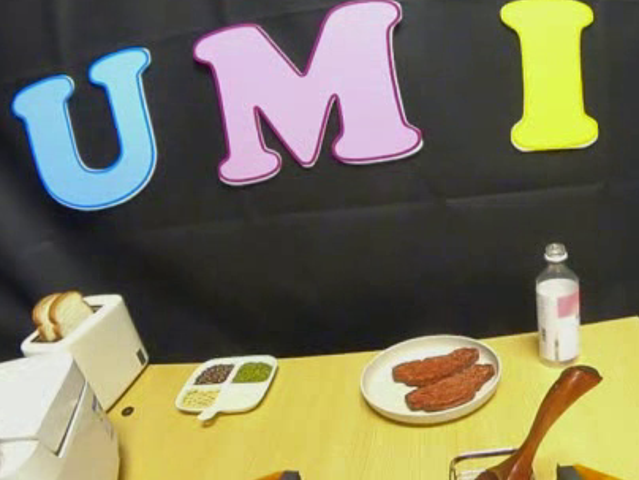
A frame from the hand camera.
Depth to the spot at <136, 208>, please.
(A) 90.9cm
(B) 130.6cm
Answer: (A) 90.9cm
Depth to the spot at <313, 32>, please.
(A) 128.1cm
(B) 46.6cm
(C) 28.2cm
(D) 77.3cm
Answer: (D) 77.3cm
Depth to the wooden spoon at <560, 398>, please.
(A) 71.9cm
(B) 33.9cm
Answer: (B) 33.9cm
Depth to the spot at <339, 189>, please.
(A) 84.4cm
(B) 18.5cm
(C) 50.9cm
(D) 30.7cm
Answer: (A) 84.4cm
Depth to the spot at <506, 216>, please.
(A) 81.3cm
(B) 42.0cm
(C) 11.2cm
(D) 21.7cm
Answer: (A) 81.3cm
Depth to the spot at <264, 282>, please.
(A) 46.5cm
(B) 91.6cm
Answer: (B) 91.6cm
